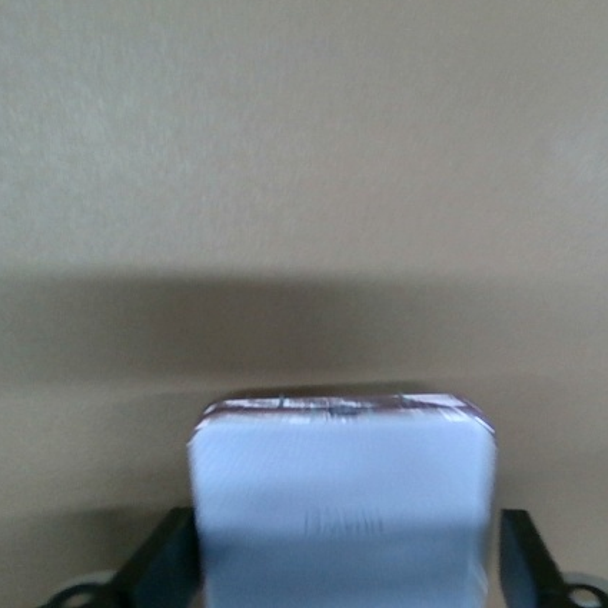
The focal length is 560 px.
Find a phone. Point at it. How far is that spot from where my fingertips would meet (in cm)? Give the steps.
Where the fingertips would meet: at (350, 526), depth ≈ 16.4 cm
Phone: at (344, 507), depth ≈ 13.8 cm
Forward = object depth − fingertip depth = 13.8 − 16.4 = -2.6 cm
Right of the fingertips ≈ 0.0 cm
Down from the fingertips ≈ -1.5 cm
Total distance = √(forward² + right² + down²) = √((-2.6)² + 0.0² + (-1.5)²) = 3.0 cm
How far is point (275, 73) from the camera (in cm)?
14.7
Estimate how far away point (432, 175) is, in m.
0.167
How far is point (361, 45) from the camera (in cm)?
15.3
